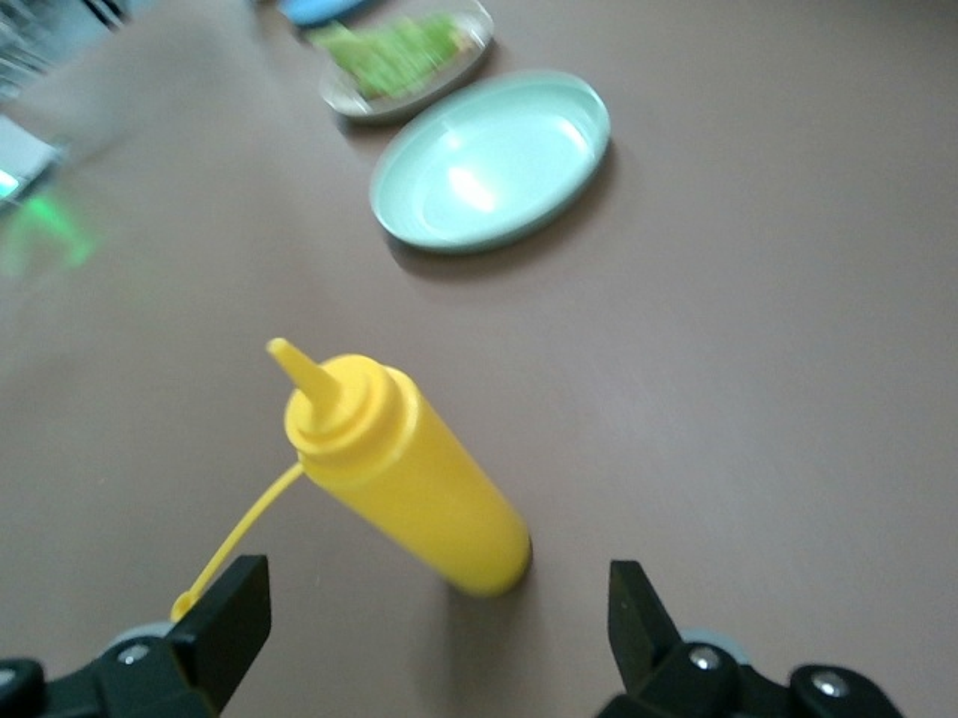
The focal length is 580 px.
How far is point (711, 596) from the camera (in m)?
0.247
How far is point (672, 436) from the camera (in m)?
0.296
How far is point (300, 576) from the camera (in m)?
0.328
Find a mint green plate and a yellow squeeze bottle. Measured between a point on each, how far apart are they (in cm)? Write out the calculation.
Mint green plate: pixel (497, 157), depth ≈ 48.4 cm
Yellow squeeze bottle: pixel (364, 430), depth ≈ 17.5 cm
Gap across the image ≈ 19.7 cm
Depth gap = 48.4 - 17.5 = 30.9 cm
Total distance = √(gap across the image² + depth gap²) = √(19.7² + 30.9²) = 36.6 cm
